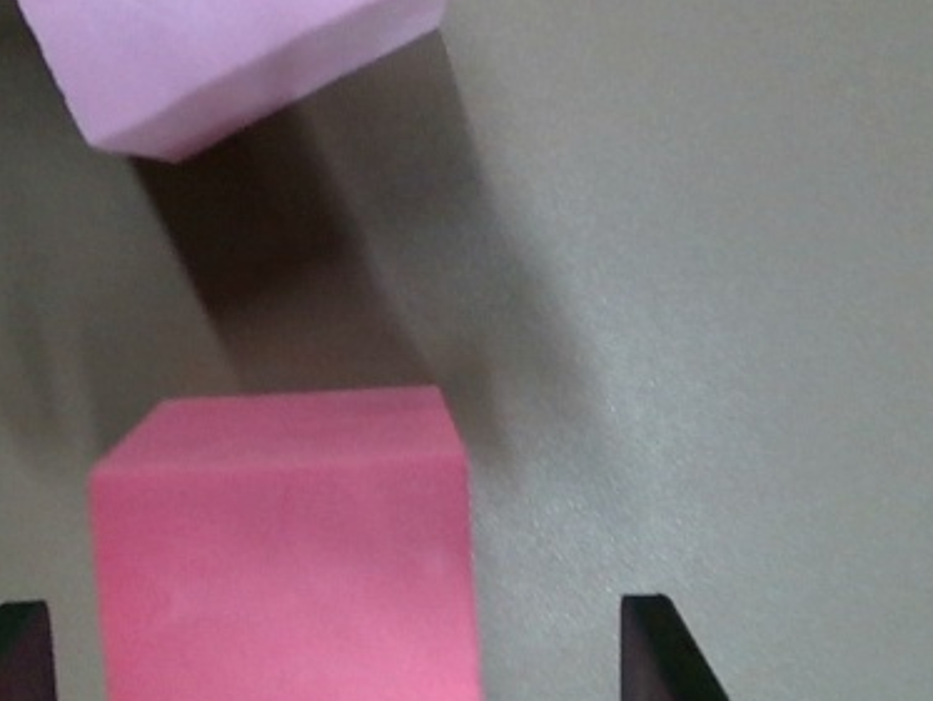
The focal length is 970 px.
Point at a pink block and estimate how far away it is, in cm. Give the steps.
Position in the image: (283, 535)
Edges: (103, 624), (472, 600)
Apparent span = √((472 − 103)² + (624 − 600)²) = 370 px
Real span ≈ 5.7 cm
Depth = focal length × real span / apparent span = 970 × 5.7 / 370 = 14.9 cm
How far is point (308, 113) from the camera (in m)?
0.204
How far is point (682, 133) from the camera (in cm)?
20.7
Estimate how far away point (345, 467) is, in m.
0.147
